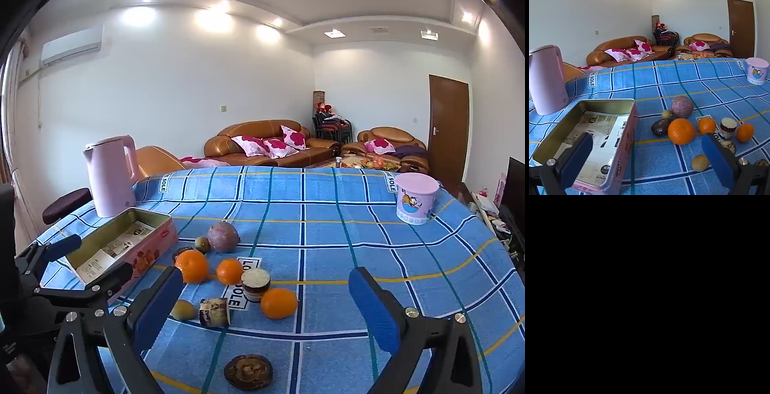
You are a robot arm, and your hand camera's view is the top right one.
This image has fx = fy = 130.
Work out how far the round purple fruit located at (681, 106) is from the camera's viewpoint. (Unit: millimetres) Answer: 263mm
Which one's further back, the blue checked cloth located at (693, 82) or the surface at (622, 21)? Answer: the surface at (622, 21)
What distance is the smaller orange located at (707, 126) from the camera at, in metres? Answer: 0.218m
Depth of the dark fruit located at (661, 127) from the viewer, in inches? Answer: 9.3in
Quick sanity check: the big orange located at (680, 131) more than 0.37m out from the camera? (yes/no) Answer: no
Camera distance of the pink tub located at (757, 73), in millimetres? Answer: 367mm
